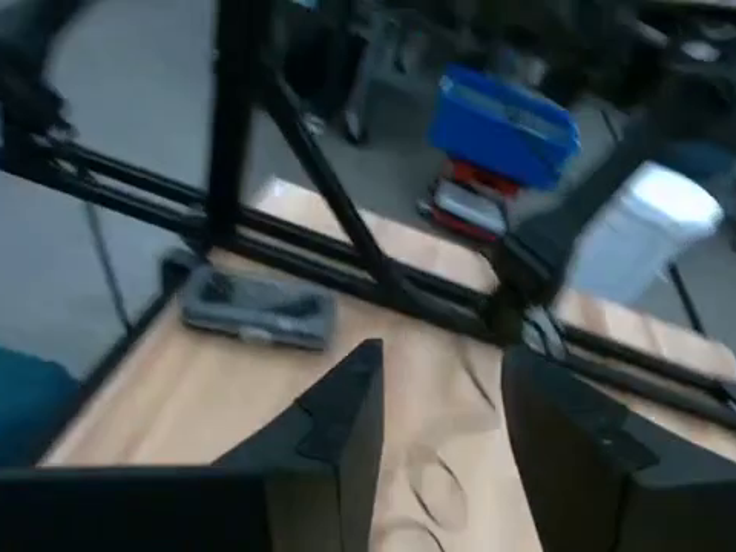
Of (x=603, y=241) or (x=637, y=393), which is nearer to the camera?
(x=637, y=393)

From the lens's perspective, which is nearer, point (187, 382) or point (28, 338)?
point (187, 382)

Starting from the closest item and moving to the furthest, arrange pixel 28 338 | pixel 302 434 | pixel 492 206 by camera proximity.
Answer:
pixel 302 434
pixel 28 338
pixel 492 206

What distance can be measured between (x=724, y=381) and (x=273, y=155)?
1.903 metres

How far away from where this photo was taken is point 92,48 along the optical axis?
2.430 meters

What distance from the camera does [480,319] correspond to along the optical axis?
612 mm

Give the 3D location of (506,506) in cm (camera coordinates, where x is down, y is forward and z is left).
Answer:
(21.7, 45.5, -13.1)

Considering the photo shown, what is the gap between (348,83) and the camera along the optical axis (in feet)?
8.331

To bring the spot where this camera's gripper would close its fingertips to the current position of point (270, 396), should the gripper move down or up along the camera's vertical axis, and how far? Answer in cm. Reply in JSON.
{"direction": "down", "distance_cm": 9.6}

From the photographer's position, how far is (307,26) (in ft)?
7.695

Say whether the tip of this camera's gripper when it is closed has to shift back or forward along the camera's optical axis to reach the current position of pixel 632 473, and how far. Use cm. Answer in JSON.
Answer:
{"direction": "back", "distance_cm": 5.3}

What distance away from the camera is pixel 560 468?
7.3cm

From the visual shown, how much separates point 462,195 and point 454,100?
457 mm

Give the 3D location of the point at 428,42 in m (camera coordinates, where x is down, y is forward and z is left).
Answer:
(-1.412, 2.970, -0.369)

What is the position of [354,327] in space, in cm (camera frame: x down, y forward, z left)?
(5.9, 57.1, 1.4)

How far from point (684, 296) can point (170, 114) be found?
2.564m

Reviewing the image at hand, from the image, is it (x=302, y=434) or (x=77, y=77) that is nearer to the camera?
(x=302, y=434)

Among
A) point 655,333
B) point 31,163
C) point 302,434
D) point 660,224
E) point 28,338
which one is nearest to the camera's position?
point 302,434

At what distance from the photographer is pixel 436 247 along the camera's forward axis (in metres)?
0.727

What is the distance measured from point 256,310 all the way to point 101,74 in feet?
7.457

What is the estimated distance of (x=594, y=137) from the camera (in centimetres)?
357.1

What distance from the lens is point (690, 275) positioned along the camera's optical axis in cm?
253.5

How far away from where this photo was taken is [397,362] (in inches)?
21.63

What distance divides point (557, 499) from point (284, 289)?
49.3cm

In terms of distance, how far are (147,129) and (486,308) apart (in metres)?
1.912

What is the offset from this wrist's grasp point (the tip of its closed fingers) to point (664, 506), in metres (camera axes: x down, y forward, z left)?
(0.005, -0.059, -0.014)

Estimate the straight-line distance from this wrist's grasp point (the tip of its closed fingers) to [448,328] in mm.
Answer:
506
